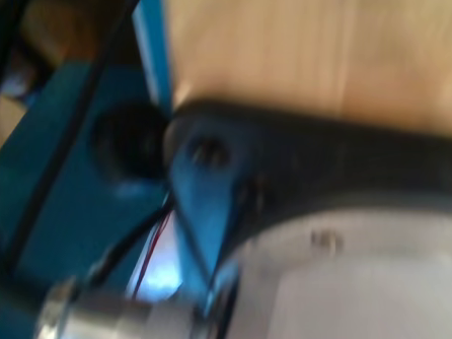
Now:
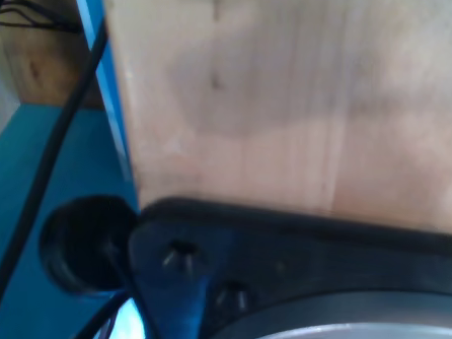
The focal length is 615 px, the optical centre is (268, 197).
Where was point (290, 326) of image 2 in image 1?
[303, 213]
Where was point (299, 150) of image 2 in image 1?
[312, 49]
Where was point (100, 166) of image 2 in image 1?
hidden
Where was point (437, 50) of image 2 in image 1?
out of view
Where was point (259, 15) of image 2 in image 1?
out of view
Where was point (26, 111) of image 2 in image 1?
[68, 69]
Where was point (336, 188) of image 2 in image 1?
[345, 86]
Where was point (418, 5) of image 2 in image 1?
out of view
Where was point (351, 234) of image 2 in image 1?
[358, 130]
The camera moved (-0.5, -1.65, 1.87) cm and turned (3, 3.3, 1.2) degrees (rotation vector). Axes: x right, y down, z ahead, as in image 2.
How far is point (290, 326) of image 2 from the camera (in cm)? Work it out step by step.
Match in image 1: (303, 213)
Lens distortion: small
Corrected for the turn = (303, 213) rotated by (-3, -3.3, -1.2) degrees = (268, 245)
Shift in y = 245 - 326 = -81 px
Pixels from centre = 245 - 197 = 48 px
Depth = (focal length * move down - pixels from centre * move ahead) / shift = (615 * (-1.65) - 48 * 1.87) / (-81) = (-1014.75 - 89.76) / (-81) = -1104.51 / (-81) = 13.6 cm
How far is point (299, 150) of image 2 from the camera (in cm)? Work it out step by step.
Match in image 1: (312, 49)
Lens distortion: small
Corrected for the turn = (312, 49) rotated by (-3, -3.3, -1.2) degrees = (273, 82)
Shift in y = 82 - 150 = -68 px
Pixels from centre = 82 - 197 = -115 px
Depth = (focal length * move down - pixels from centre * move ahead) / shift = (615 * (-1.65) - (-115) * 1.87) / (-68) = (-1014.75 - (-215.05)) / (-68) = -799.7 / (-68) = 11.8 cm
